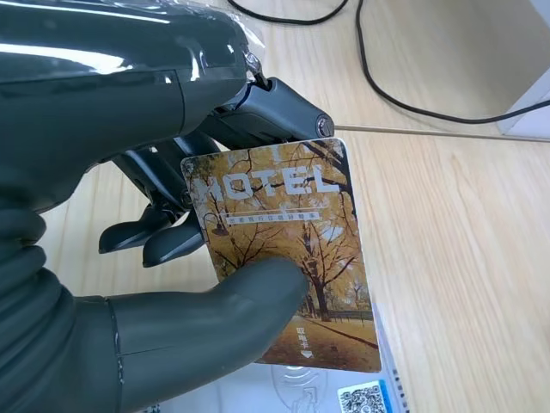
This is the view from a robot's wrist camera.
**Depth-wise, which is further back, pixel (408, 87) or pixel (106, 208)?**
My answer is pixel (408, 87).

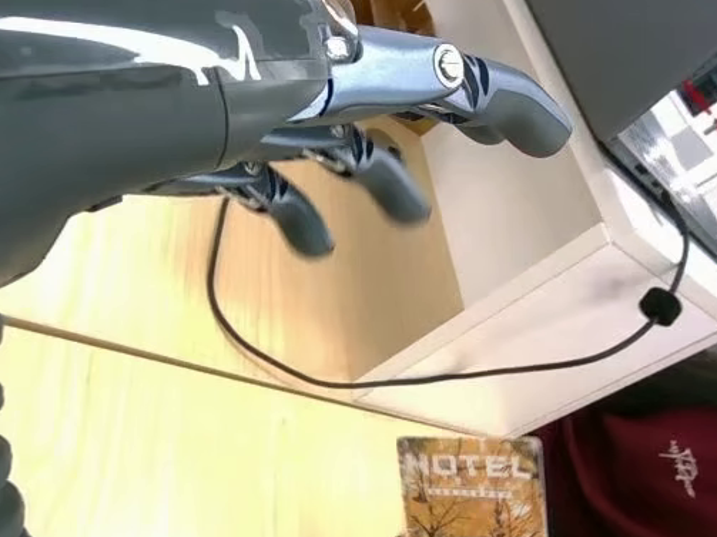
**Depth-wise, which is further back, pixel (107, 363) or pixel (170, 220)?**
My answer is pixel (170, 220).

